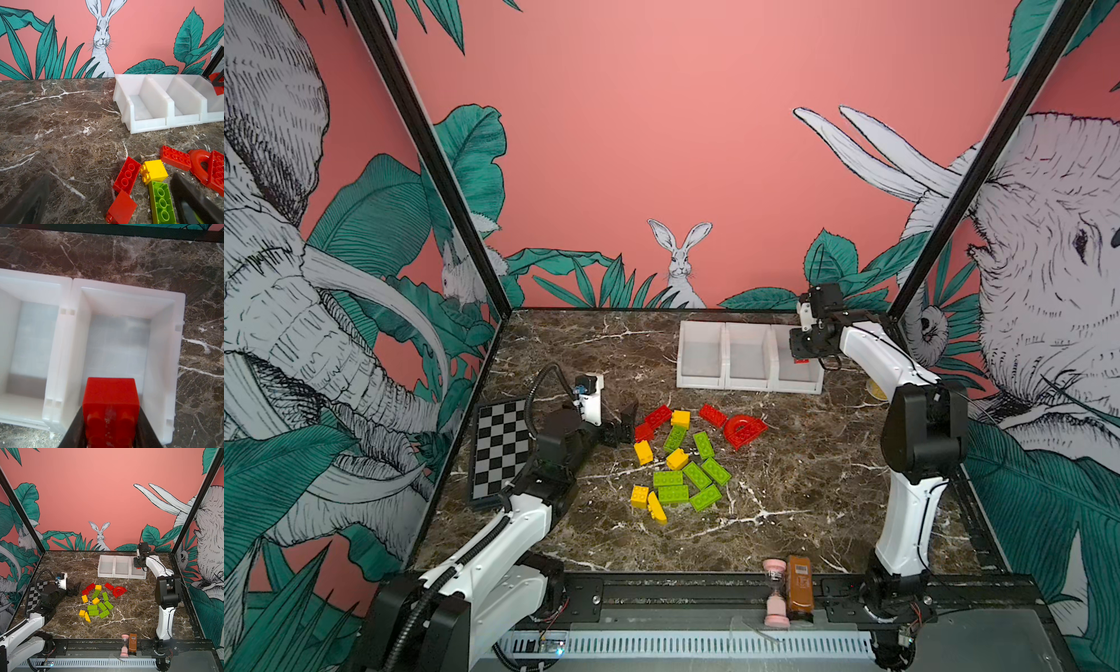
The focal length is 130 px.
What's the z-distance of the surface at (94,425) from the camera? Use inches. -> 2.6
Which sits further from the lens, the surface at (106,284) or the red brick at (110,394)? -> surface at (106,284)
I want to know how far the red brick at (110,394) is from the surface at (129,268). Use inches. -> 8.0
